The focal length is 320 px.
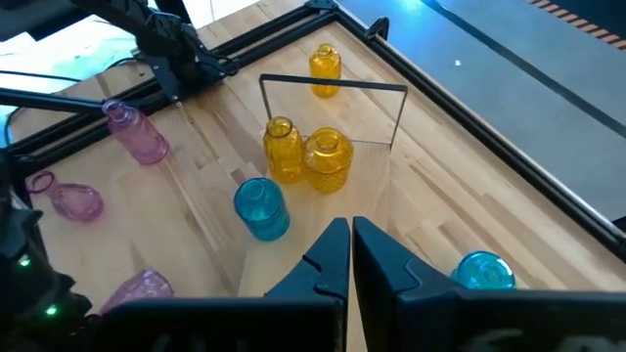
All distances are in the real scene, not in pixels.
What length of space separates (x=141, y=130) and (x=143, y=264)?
22.1 cm

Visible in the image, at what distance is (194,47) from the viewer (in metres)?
0.620

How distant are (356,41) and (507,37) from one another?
5.604 ft

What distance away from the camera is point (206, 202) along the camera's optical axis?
54.7 centimetres

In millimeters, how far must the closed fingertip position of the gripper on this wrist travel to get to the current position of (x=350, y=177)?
403

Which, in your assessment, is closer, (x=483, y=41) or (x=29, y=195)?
(x=29, y=195)

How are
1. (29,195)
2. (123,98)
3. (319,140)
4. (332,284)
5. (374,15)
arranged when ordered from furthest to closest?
1. (374,15)
2. (123,98)
3. (29,195)
4. (319,140)
5. (332,284)

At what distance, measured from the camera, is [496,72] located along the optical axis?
180.8cm

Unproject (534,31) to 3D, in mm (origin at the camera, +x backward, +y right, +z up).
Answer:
(-1952, 1342, 898)

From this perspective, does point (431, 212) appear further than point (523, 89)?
No

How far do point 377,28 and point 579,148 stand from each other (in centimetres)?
145.1

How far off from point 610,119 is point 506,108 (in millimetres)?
517

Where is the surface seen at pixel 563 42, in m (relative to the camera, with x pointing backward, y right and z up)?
(-1.897, 1.481, 0.808)

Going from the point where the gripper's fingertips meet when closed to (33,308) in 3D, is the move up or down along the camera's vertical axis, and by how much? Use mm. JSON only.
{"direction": "down", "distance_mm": 94}

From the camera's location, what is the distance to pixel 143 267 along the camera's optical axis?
1.632ft

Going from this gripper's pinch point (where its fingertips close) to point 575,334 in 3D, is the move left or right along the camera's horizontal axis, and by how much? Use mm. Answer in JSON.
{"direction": "right", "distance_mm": 18}

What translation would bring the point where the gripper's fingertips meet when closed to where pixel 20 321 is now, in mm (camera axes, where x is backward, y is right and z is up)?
(-154, -261, -103)

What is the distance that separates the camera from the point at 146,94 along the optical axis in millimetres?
666

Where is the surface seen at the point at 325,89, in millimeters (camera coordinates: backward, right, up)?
(-637, 13, 174)

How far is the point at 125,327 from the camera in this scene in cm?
3.5

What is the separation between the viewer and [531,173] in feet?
1.763

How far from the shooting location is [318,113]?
631 millimetres

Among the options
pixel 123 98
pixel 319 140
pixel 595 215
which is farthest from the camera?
pixel 123 98

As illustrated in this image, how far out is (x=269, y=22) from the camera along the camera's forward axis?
0.747 m

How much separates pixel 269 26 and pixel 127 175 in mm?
449

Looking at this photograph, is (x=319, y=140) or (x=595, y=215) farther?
(x=595, y=215)

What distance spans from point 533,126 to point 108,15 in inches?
72.51
